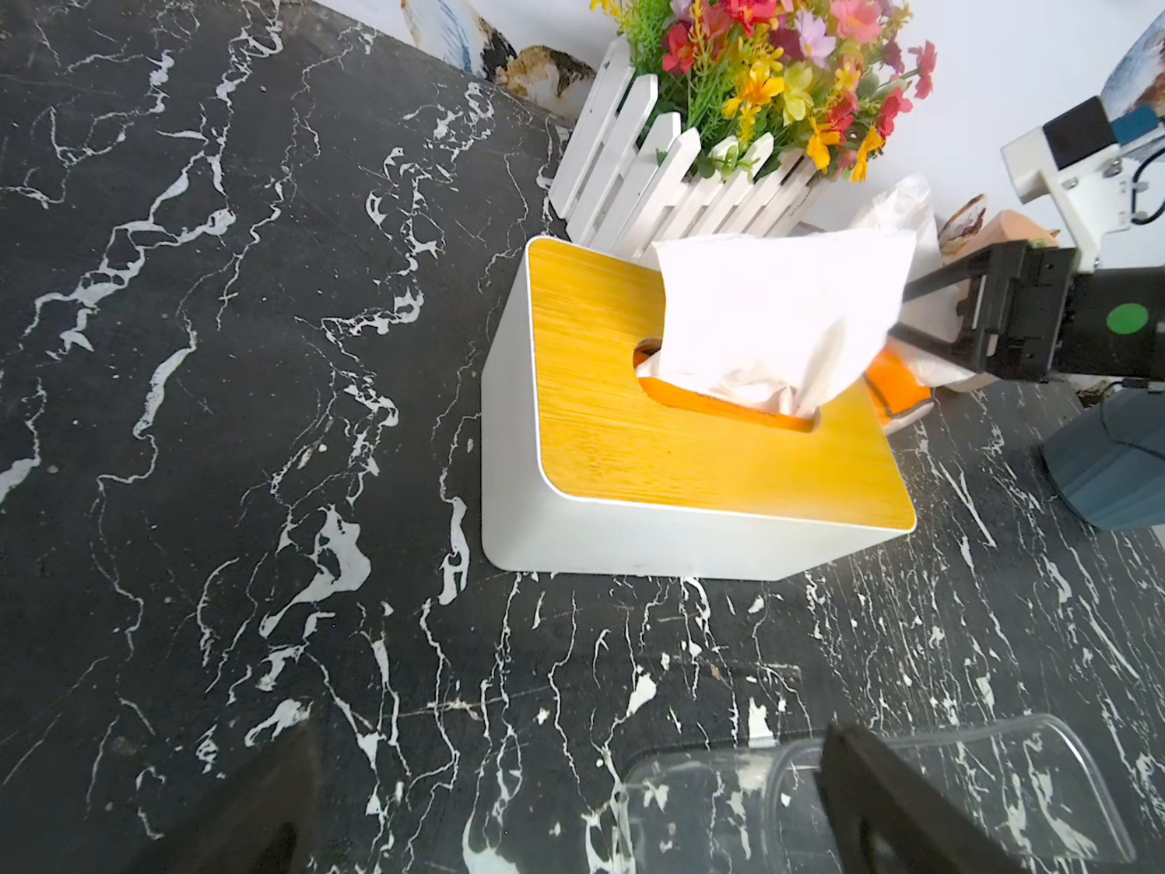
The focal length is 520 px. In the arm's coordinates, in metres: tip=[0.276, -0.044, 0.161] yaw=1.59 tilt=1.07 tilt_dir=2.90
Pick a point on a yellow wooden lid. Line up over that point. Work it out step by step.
Yellow wooden lid: pixel (628, 449)
Going straight down, the gripper lands at: (423, 775)
Error right in the image: about 0.047 m
Error up in the image: about 0.104 m
Image right, in the arm's axes = (cos(yaw), sin(yaw)) = (cos(1.59), sin(1.59)) = (-0.019, 1.000)
Image up, in the arm's axes = (-sin(yaw), cos(yaw)) = (-1.000, -0.019)
Move = error right * image right + error up * image up = 0.047 * (-0.019, 1.000) + 0.104 * (-1.000, -0.019) = (-0.105, 0.045) m
Target = tip + move = (0.276, -0.044) + (-0.105, 0.045) = (0.171, 0.001) m
Distance to move = sqrt((-0.105)^2 + 0.045^2) = 0.114 m
Lined up before the move (within 0.02 m)? 0.114 >= 0.02, so no
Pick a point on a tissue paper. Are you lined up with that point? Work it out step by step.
Tissue paper: pixel (784, 313)
Going straight down, the gripper lands at: (423, 775)
Error right in the image: about 0.106 m
Error up in the image: about 0.161 m
Image right, in the arm's axes = (cos(yaw), sin(yaw)) = (cos(1.59), sin(1.59)) = (-0.019, 1.000)
Image up, in the arm's axes = (-sin(yaw), cos(yaw)) = (-1.000, -0.019)
Move = error right * image right + error up * image up = 0.106 * (-0.019, 1.000) + 0.161 * (-1.000, -0.019) = (-0.163, 0.103) m
Target = tip + move = (0.276, -0.044) + (-0.163, 0.103) = (0.113, 0.059) m
Distance to move = sqrt((-0.163)^2 + 0.103^2) = 0.193 m
Lined up (within 0.02 m)? 0.193 >= 0.02, so no
